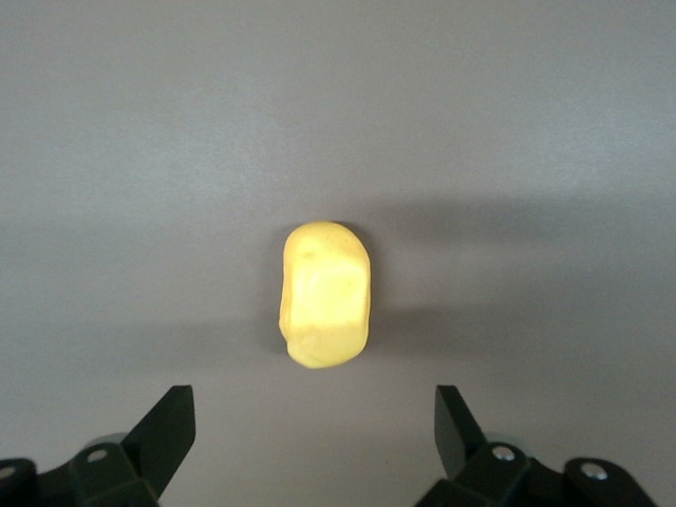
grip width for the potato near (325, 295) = 5.1cm
